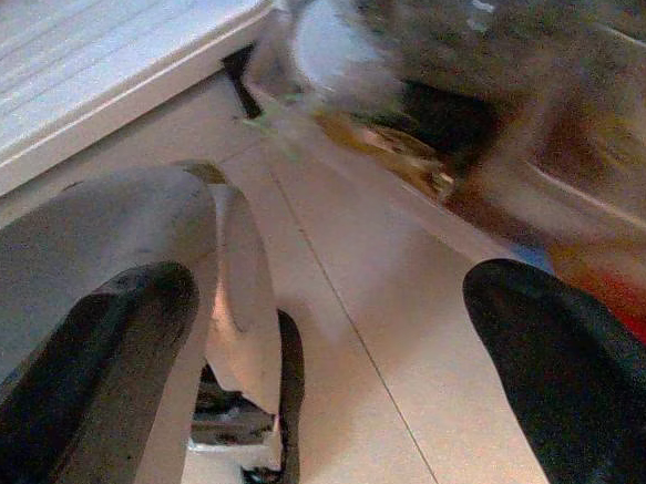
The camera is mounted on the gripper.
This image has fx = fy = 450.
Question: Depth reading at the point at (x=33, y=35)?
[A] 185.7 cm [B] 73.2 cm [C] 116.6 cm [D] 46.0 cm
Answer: D

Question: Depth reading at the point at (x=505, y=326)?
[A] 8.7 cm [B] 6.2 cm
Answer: A

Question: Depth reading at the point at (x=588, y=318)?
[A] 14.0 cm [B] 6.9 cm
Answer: B

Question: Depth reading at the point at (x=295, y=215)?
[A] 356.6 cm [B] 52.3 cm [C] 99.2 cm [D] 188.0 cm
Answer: B

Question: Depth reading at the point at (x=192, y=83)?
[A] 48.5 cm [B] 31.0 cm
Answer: A

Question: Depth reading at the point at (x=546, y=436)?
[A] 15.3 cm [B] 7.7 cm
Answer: B

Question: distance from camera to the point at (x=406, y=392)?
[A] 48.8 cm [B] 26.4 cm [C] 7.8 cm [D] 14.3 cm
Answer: A

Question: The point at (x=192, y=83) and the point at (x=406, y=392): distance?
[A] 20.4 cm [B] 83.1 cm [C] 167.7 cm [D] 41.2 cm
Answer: D

